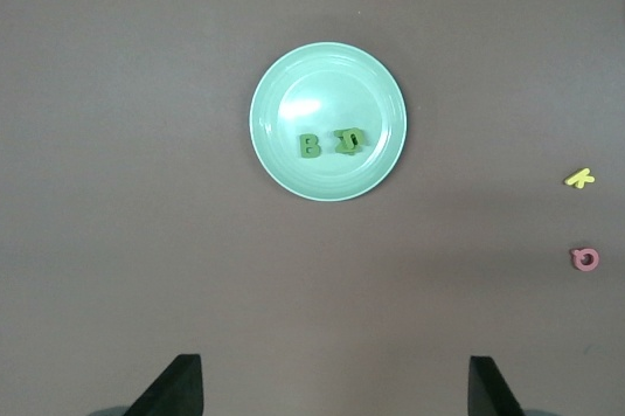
Prompt: Need depth of the green plate @ [327, 106] from the camera. Give it in cm. Reply in plain English.
Response: Relative to the camera, the green plate @ [327, 106] sits at a depth of 59.4 cm.

Prompt: Give me the width of the green plate @ [327, 106], please. Give it in cm. Reply in plain English.
Response: The span of the green plate @ [327, 106] from edge to edge is 19.9 cm.

